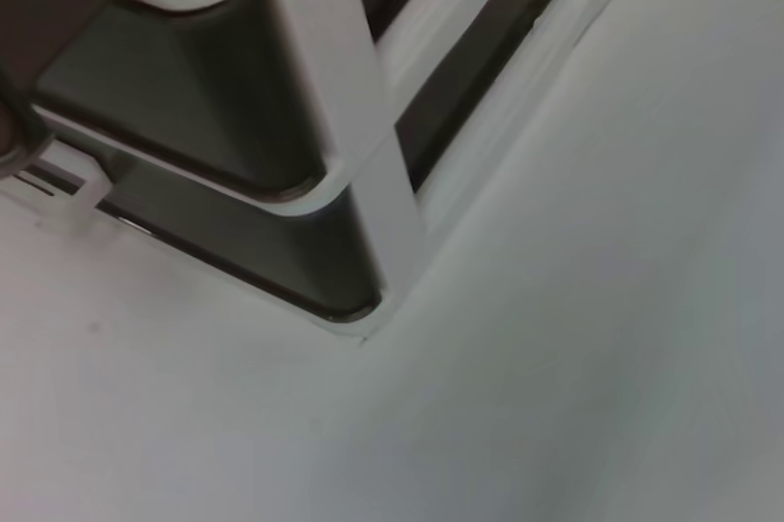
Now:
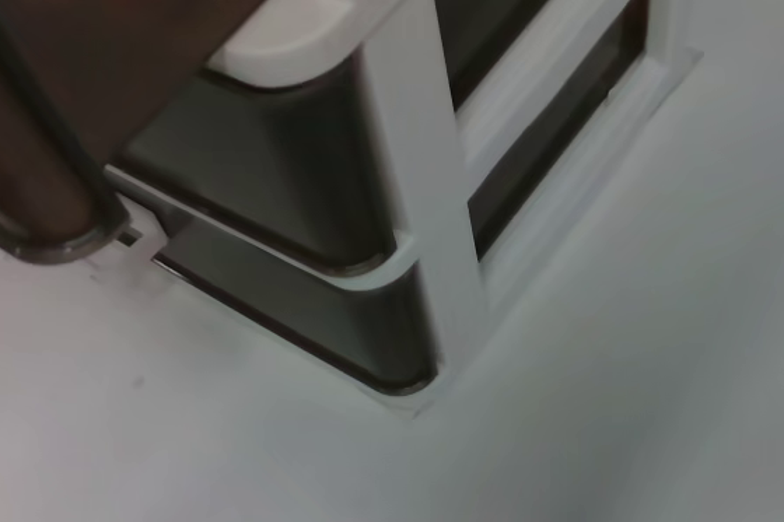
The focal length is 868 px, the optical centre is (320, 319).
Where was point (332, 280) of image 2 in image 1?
[266, 207]
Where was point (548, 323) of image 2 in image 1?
[485, 247]
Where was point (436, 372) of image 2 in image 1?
[380, 298]
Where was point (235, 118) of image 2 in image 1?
[155, 45]
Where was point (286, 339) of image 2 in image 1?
[234, 277]
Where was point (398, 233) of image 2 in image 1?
[327, 157]
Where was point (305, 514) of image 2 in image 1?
[261, 441]
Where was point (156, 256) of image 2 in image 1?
[101, 204]
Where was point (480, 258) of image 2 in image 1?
[417, 186]
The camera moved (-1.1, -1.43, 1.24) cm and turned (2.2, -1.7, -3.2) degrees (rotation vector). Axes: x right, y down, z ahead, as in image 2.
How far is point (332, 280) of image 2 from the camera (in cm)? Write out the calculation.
Same point in image 1: (266, 207)
Lens distortion: small
With the camera's turn undone = (266, 207) rotated by (-2.2, 1.7, 3.2) degrees = (297, 239)
Parallax in y = 239 - 280 = -41 px
Pixels from centre = 239 - 319 = -80 px
Depth = (focal length · move down - pixels from centre · move ahead) / parallax = (868 · (-1.43) - (-80) · 1.24) / (-41) = (-1241.24 - (-99.2)) / (-41) = -1142.04 / (-41) = 27.9 cm
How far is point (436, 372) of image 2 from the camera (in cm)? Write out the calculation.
Same point in image 1: (380, 298)
Lens distortion: small
With the camera's turn undone = (380, 298) rotated by (-2.2, 1.7, 3.2) degrees = (406, 335)
Parallax in y = 335 - 372 = -37 px
Pixels from centre = 335 - 319 = 16 px
Depth = (focal length · move down - pixels from centre · move ahead) / parallax = (868 · (-1.43) - 16 · 1.24) / (-37) = (-1241.24 - 19.84) / (-37) = -1261.08 / (-37) = 34.1 cm
